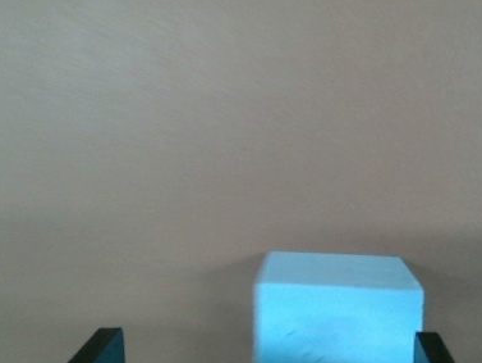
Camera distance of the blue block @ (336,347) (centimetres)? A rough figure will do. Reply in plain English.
Looking through the camera, the blue block @ (336,347) is about 17 centimetres away.
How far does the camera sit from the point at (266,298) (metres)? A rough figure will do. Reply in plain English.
The point at (266,298) is at a depth of 0.17 metres.
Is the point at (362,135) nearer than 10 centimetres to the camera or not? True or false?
false
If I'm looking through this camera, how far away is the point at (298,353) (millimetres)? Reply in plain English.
Measured from the camera, the point at (298,353) is 172 millimetres away.
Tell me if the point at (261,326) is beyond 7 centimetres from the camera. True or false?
true
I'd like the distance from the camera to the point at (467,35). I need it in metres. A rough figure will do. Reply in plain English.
The point at (467,35) has a depth from the camera of 0.22 metres.
